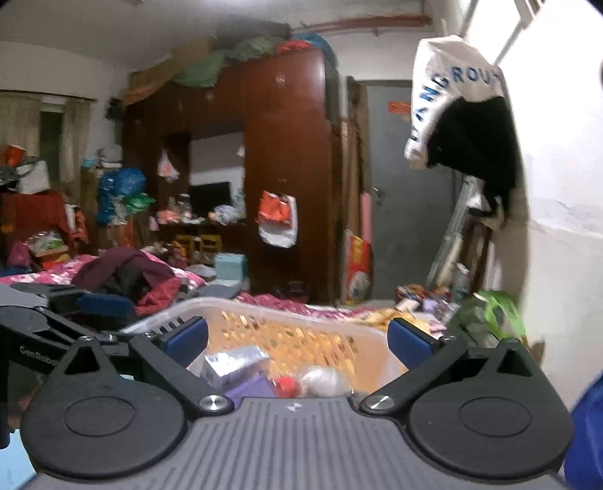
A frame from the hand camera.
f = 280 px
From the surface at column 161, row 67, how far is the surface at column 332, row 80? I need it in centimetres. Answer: about 213.6 centimetres
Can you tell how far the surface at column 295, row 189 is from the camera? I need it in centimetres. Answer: about 239.7 centimetres
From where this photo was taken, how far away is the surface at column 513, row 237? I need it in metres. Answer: about 0.943 metres
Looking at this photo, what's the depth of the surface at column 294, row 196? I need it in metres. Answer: about 2.411 metres
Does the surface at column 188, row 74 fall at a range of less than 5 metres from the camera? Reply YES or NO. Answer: YES
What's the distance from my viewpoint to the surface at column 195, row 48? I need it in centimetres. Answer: about 248.4 centimetres
